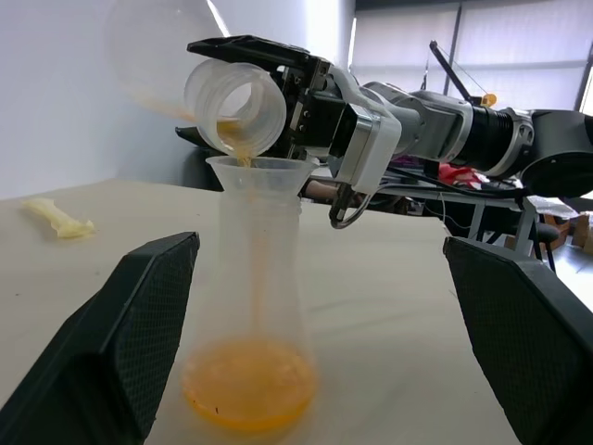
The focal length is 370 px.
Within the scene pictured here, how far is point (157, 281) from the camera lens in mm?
72

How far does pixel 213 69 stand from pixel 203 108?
0.076ft

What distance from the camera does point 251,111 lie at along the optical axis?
192 millimetres

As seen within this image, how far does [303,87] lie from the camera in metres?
0.209

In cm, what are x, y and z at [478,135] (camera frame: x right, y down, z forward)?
(15.7, -7.6, 31.2)

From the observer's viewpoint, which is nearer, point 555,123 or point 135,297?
point 135,297

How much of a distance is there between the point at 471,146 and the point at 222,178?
235 millimetres

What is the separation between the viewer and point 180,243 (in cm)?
8.8

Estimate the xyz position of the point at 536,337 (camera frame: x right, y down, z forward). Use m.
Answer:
(0.043, 0.020, 0.064)

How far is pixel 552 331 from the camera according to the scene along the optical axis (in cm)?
6.1

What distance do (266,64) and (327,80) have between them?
38mm

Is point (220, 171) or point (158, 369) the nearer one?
point (158, 369)

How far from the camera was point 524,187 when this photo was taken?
33.6cm

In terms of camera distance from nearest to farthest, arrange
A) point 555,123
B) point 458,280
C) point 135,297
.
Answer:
point 135,297, point 458,280, point 555,123

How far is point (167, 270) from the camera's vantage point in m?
0.077

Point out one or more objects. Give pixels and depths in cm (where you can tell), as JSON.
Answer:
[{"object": "orange liquid", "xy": [248, 380]}, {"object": "pale yellow packet", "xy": [57, 219], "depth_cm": 50.4}, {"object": "funnel", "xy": [253, 173]}, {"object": "bottle", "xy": [253, 306]}]

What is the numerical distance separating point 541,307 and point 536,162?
30.3 cm

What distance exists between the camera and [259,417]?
0.648 ft
